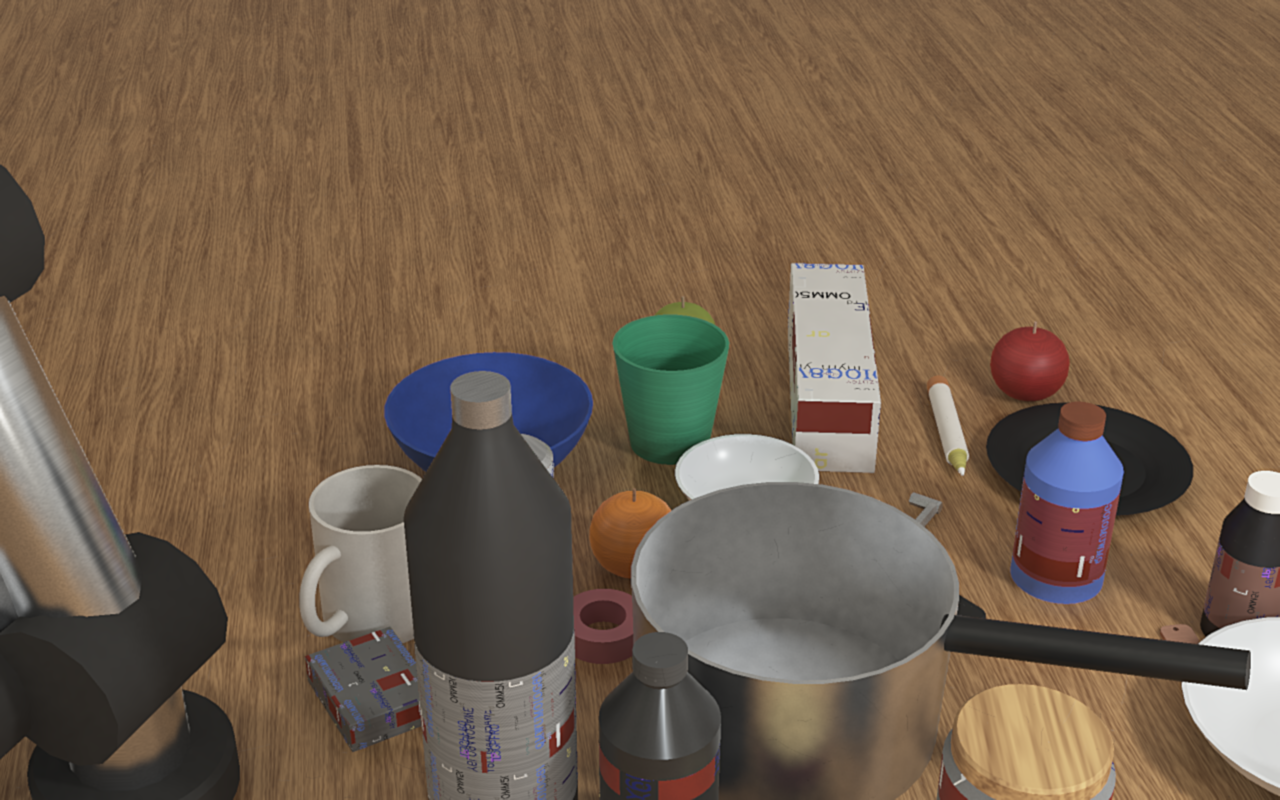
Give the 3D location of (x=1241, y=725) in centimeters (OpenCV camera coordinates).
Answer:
(38.5, 20.8, 108.8)

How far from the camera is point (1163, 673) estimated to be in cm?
94.8

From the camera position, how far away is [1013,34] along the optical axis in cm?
218.4

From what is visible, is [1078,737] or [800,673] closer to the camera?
[1078,737]

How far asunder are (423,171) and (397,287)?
263 millimetres

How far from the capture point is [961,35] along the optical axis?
7.153 feet

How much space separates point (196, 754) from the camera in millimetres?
1021

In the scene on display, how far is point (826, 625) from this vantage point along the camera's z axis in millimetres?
1173

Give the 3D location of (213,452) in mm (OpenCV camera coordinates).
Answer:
(-342, 42, 1361)

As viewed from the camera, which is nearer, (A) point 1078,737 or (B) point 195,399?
(A) point 1078,737

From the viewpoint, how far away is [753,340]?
151.5 centimetres

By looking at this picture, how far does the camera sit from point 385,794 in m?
1.041

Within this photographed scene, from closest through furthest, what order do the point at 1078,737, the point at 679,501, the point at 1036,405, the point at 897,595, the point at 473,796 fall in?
the point at 1078,737 < the point at 473,796 < the point at 897,595 < the point at 679,501 < the point at 1036,405

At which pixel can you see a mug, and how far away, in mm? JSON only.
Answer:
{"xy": [359, 560], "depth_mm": 1119}

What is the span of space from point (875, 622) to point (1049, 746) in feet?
0.921

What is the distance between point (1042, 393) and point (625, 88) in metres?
0.801

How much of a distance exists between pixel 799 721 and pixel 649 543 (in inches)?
6.45

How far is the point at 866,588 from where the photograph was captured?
114.2cm

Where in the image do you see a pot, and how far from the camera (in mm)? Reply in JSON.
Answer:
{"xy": [842, 618], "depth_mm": 1165}
